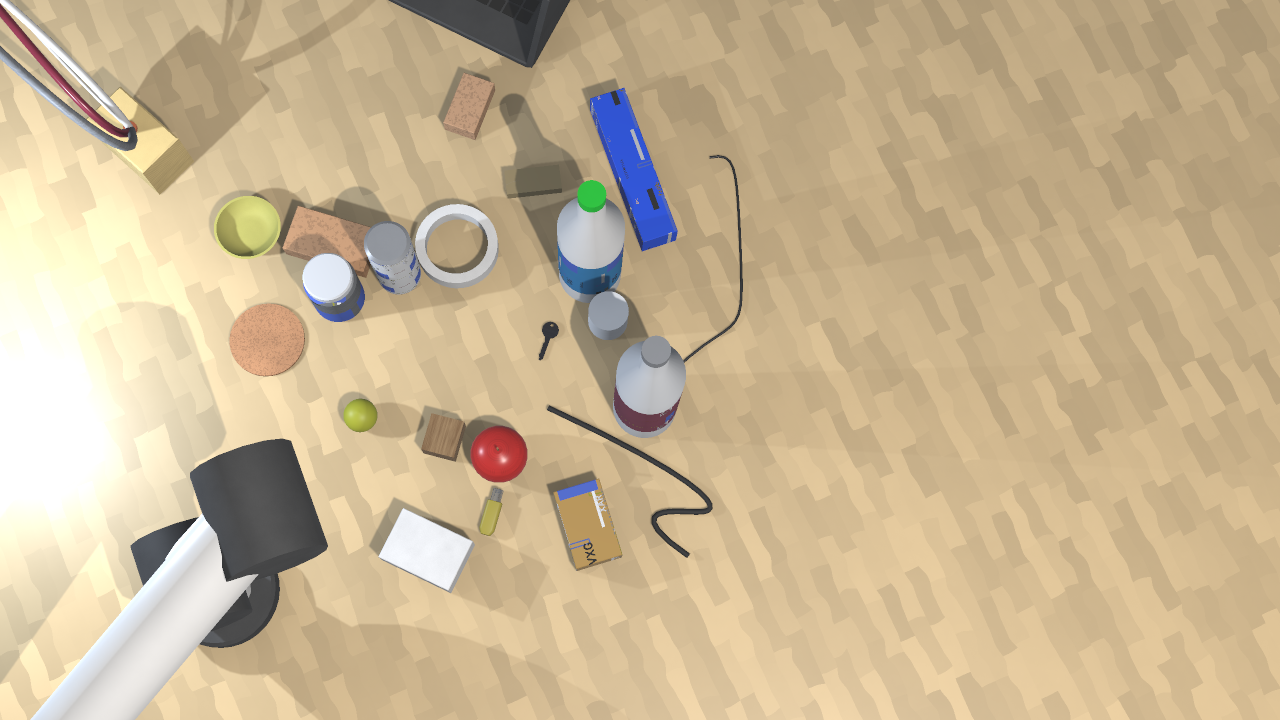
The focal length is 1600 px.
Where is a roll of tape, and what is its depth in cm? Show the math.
Position in the image: (442, 218)
Edge pixels: (457, 204), (457, 287)
Span in pixels = 287 - 204 = 83 px
Physical span: about 10.3 cm
Distance = focal length * physical span / span in pixels = 1600 * 10.3 / 83 = 198.6 cm
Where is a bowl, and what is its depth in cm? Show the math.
Position in the image: (247, 227)
Edge pixels: (214, 227), (280, 227)
Span in pixels = 280 - 214 = 66 px
Physical span: about 7.9 cm
Distance = focal length * physical span / span in pixels = 1600 * 7.9 / 66 = 191.5 cm
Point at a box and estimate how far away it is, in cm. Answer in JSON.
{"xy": [327, 238], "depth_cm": 192.5}
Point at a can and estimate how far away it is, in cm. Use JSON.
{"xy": [392, 257], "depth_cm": 181.2}
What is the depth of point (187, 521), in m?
1.67
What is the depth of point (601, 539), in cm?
185.3
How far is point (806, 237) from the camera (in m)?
1.98
